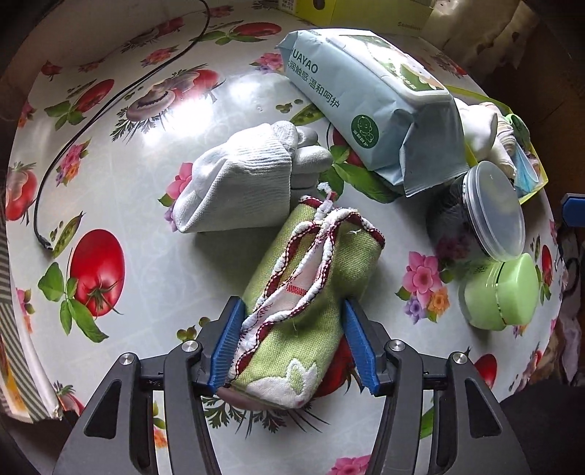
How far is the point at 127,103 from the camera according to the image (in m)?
0.157

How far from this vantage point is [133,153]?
14.5 centimetres

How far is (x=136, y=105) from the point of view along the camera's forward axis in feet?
0.514

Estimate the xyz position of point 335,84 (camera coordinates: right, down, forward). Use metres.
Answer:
(0.032, -0.116, 0.129)

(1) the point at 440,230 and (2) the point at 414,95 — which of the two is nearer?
(2) the point at 414,95

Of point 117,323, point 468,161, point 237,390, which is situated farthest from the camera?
point 468,161

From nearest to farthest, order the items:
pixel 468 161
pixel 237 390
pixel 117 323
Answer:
pixel 237 390
pixel 117 323
pixel 468 161

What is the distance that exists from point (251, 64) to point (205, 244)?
19.7 centimetres

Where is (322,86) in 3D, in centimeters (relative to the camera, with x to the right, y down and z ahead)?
(2.4, -12.0, 13.9)

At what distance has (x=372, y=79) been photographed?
107 mm

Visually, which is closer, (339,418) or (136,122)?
(339,418)

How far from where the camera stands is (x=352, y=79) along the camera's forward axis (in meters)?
0.116

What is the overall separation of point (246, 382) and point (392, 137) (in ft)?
0.522

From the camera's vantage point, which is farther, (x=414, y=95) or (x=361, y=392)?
(x=361, y=392)

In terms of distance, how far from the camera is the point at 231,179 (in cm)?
9.6

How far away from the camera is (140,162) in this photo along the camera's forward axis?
0.144 meters

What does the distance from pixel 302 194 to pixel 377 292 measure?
8.0 centimetres

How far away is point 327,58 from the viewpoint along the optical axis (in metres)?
0.119

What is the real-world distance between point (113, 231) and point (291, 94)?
188 mm

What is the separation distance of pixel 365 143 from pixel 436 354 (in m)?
0.168

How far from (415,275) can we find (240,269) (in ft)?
0.402

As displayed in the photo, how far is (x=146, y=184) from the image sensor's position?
0.461ft

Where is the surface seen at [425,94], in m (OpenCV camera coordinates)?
(0.085, -0.096, 0.100)
